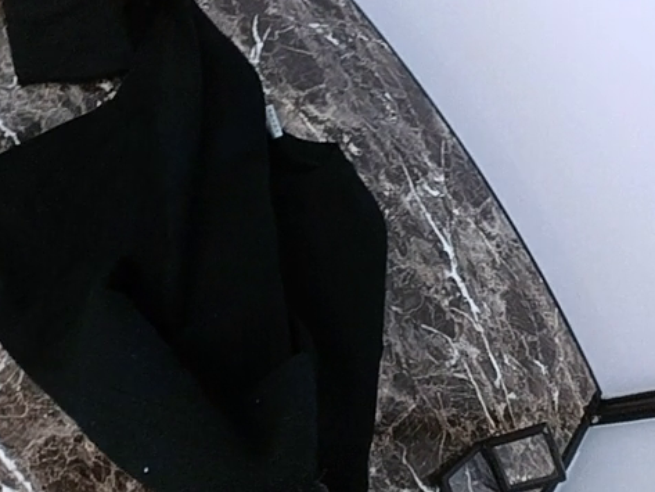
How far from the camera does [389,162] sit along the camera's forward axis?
0.512m

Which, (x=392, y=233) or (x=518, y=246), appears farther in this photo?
(x=518, y=246)

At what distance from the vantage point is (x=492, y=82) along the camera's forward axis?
55.5 cm

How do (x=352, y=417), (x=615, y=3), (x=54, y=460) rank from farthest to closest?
1. (x=615, y=3)
2. (x=352, y=417)
3. (x=54, y=460)

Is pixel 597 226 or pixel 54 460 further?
pixel 597 226

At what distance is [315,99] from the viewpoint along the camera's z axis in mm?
490

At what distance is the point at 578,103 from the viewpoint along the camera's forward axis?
1.611 ft

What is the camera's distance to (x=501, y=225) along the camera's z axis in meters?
0.582

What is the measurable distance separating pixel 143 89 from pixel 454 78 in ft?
1.312

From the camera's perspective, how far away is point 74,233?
308 mm

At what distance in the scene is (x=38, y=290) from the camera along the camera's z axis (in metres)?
0.278

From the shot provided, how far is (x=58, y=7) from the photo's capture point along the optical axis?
1.206ft

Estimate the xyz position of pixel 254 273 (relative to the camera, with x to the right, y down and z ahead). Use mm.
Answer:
(-55, 21, 352)

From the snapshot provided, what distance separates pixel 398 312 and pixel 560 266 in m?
0.297

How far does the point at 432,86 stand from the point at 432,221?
21.3cm

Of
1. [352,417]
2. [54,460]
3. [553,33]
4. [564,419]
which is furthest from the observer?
[564,419]

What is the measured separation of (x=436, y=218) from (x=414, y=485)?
28.2 centimetres

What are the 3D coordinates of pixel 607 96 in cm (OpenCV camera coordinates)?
(32.1, -17.2, 46.2)

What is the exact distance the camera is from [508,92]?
1.788 feet

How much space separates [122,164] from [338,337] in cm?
22.5

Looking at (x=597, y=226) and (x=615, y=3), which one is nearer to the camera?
(x=615, y=3)

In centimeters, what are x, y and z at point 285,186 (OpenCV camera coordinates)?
(-3.7, -5.4, 42.5)

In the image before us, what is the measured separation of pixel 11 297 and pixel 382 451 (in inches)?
12.71
